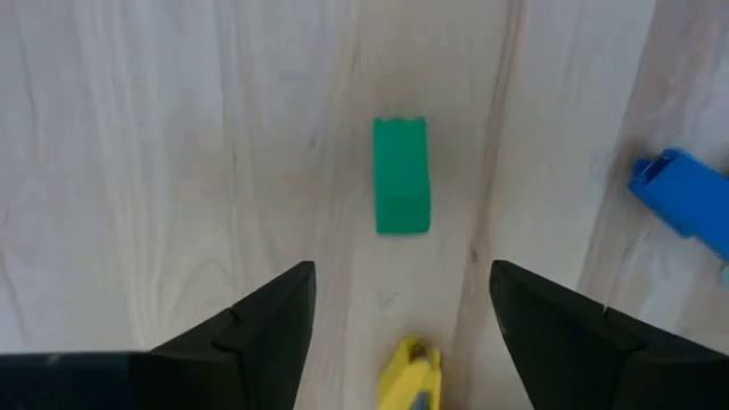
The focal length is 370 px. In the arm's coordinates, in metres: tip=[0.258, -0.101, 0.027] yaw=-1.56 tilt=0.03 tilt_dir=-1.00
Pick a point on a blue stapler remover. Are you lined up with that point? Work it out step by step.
Blue stapler remover: pixel (677, 186)
Spot straight below the gripper: (391, 228)
Error right in the image ≈ 0.092 m
Error up in the image ≈ 0.021 m
Image right, in the arm's axes = (cos(yaw), sin(yaw)) = (cos(-1.56), sin(-1.56)) = (0.011, -1.000)
Image up, in the arm's axes = (-sin(yaw), cos(yaw)) = (1.000, 0.011)
Move = error right * image right + error up * image up = 0.092 * (0.011, -1.000) + 0.021 * (1.000, 0.011) = (0.022, -0.092) m
Target = tip + move = (0.258, -0.101) + (0.022, -0.092) = (0.280, -0.193) m
Length of the move = sqrt(0.022^2 + (-0.092)^2) = 0.095 m
Lined up (within 0.02 m)? 0.095 >= 0.02, so no
